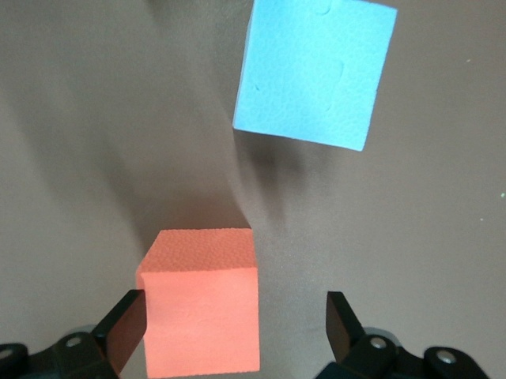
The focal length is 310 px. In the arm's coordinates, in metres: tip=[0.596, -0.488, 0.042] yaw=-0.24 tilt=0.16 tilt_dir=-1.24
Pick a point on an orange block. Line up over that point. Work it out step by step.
Orange block: at (202, 309)
Going straight down, the gripper lands at: (236, 308)
Error right in the picture ≈ -0.017 m
Error up in the picture ≈ 0.009 m
Picture right, in the arm's axes = (cos(yaw), sin(yaw)) = (cos(-0.24), sin(-0.24)) = (0.971, -0.238)
Picture up, in the arm's axes = (-sin(yaw), cos(yaw)) = (0.238, 0.971)
Move = error right × picture right + error up × picture up = -0.017 × (0.971, -0.238) + 0.009 × (0.238, 0.971) = (-0.014, 0.013) m
Target = tip + move = (0.596, -0.488) + (-0.014, 0.013) = (0.582, -0.475) m
Length of the move = √((-0.014)² + 0.013²) = 0.019 m
Lined up before the move (within 0.02 m)? 0.019 < 0.02, so yes
